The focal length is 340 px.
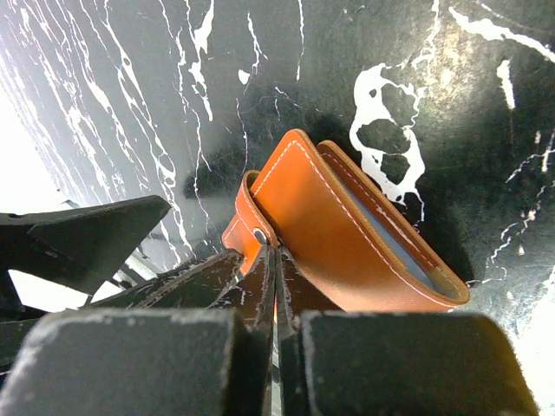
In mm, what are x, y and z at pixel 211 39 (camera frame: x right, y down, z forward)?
(-28, -69, 136)

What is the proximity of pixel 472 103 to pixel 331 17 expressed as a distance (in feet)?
0.152

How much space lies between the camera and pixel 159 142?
210mm

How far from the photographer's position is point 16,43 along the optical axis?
1.013 ft

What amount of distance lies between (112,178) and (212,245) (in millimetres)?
146

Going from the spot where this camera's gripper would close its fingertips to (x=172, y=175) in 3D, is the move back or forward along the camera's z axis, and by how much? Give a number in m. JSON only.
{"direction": "forward", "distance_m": 0.073}

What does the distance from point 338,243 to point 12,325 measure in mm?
112

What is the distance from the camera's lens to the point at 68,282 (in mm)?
204

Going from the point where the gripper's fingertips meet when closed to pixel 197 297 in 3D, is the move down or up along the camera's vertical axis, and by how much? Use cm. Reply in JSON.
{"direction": "down", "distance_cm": 2.1}

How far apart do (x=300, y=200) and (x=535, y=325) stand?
83 mm

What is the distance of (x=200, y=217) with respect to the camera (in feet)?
0.735

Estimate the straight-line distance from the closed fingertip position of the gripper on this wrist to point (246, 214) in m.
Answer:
0.023

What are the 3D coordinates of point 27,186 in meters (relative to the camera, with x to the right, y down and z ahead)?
(-0.394, -0.039, 0.522)

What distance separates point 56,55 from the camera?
25.7 cm

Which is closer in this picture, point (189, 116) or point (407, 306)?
point (407, 306)

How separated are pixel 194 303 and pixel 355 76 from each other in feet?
0.387

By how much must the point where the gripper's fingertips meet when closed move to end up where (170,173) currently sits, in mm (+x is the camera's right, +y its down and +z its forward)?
(-71, -44, 73)

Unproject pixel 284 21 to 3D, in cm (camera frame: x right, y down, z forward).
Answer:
(0.1, -6.2, 10.9)

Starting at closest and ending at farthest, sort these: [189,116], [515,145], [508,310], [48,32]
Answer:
[515,145] → [508,310] → [189,116] → [48,32]

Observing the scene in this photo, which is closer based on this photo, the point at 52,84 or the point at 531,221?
the point at 531,221

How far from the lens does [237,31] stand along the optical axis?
0.410 ft

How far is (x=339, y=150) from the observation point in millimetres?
117

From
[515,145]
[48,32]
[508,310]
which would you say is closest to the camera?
[515,145]

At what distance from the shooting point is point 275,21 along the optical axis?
11.2 cm

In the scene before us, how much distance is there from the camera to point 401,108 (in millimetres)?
97

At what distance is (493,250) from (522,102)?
0.043 meters

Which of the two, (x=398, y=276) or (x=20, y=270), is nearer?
(x=398, y=276)
